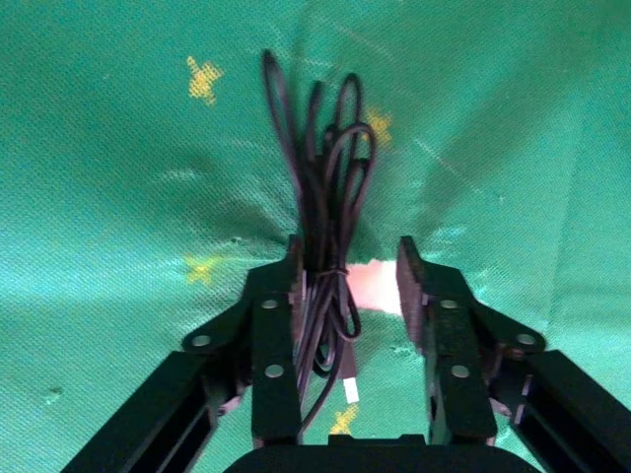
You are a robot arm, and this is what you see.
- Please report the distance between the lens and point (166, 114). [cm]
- 15.5 cm
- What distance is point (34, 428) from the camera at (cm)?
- 16.2 cm
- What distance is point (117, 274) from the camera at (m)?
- 0.160 m
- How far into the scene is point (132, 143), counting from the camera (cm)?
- 15.4 cm
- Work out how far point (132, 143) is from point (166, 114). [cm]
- 1.6 cm
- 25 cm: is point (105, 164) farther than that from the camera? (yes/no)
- no
